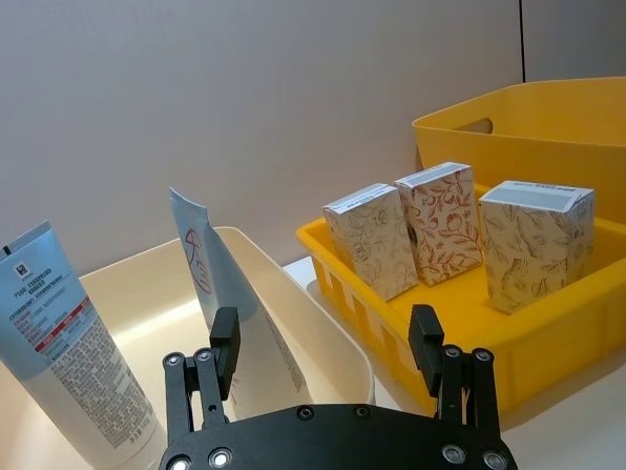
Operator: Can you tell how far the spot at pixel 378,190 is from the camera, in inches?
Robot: 14 in
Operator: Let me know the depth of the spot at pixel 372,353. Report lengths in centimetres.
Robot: 33 cm
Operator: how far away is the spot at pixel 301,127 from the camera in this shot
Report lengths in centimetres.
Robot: 48 cm
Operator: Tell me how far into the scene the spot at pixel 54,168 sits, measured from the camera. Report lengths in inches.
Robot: 16 in
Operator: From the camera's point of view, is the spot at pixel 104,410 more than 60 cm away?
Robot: no
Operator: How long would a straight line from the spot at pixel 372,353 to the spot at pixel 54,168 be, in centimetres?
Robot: 35 cm
